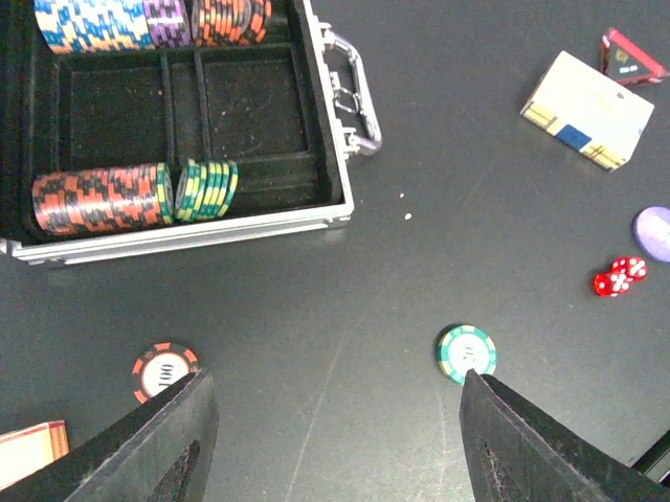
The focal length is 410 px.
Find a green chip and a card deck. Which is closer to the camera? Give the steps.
Green chip: at (466, 351), depth ≈ 27.5 cm
Card deck: at (586, 109), depth ≈ 33.2 cm
Compare the depths: 27.5 < 33.2
Answer: green chip
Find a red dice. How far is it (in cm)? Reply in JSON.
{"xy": [620, 279], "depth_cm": 29.9}
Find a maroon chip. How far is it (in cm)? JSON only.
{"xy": [164, 371], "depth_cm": 25.0}
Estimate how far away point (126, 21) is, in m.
0.282
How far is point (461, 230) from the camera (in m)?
0.309
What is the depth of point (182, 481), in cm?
8.0
